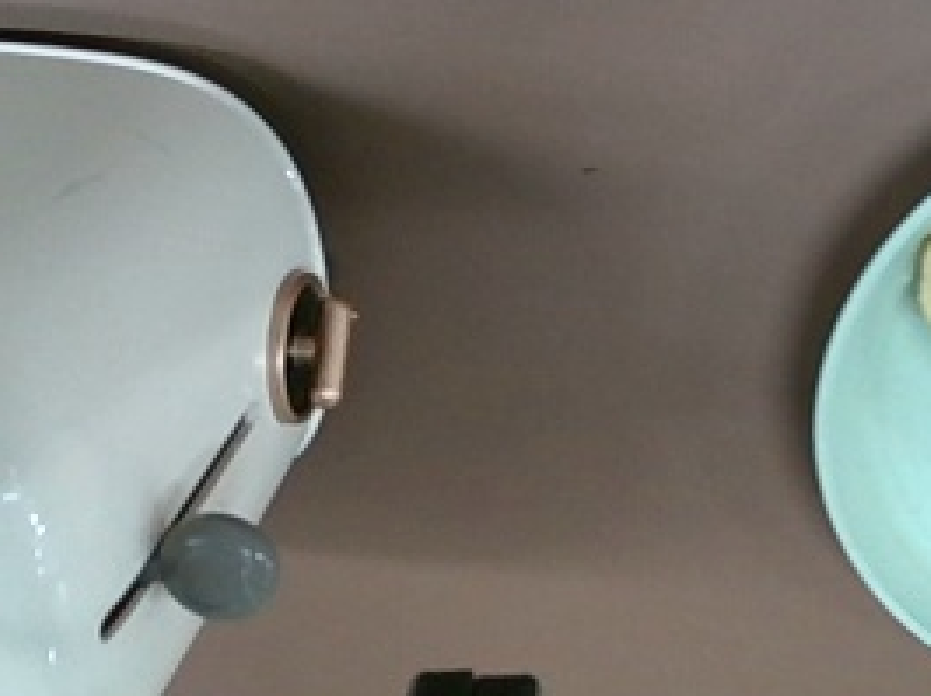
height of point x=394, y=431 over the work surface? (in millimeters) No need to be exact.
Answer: Approximately 0mm.
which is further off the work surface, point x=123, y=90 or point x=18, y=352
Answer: Point x=18, y=352.
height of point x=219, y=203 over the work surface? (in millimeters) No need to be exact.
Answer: Approximately 50mm.
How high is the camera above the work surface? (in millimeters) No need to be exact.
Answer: Approximately 332mm.
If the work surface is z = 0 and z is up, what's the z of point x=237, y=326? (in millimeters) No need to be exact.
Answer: Approximately 67mm.
